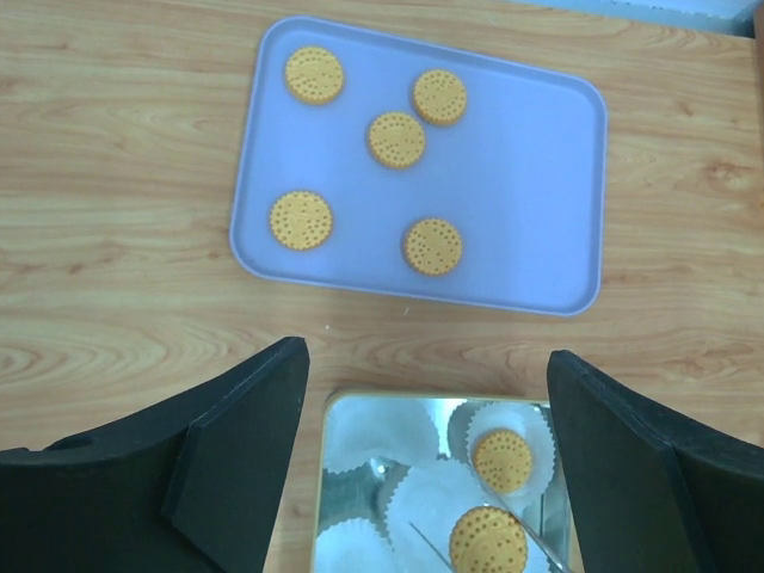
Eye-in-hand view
- bigger irl: the lilac tray at (505, 178) or the cookie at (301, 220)?
- the lilac tray
- Given the lilac tray at (505, 178), is the cookie left or right of it in the image?
- left
